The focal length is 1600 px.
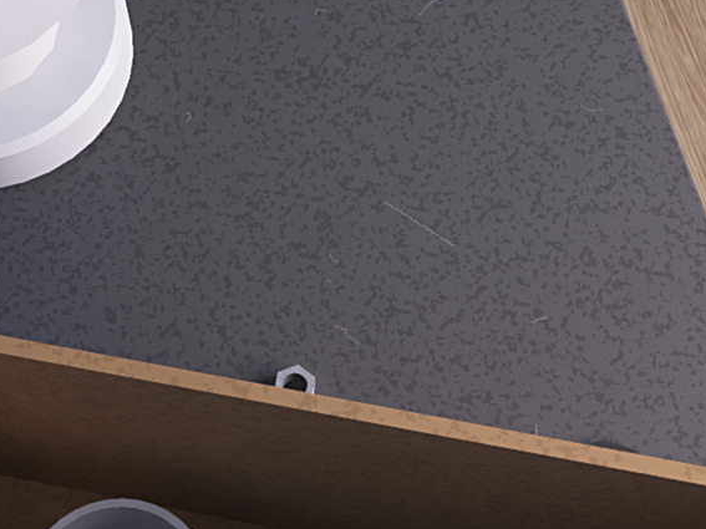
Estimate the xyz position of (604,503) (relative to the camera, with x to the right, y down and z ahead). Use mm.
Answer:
(84, 80, 535)

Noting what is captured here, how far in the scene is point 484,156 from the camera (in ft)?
2.397

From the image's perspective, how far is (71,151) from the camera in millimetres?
718

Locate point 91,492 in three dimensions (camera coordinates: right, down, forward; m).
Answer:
(-0.108, 0.095, 0.662)

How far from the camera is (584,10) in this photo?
761 mm

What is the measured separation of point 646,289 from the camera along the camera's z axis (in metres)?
0.706

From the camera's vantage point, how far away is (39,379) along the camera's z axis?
52.8 centimetres

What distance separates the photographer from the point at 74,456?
0.613 m

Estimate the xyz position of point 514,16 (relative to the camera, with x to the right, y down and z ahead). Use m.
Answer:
(0.076, -0.117, 0.760)

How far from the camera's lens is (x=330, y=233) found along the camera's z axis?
0.714 metres

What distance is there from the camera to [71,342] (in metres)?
0.692

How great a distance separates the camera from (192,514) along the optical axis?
2.166 feet
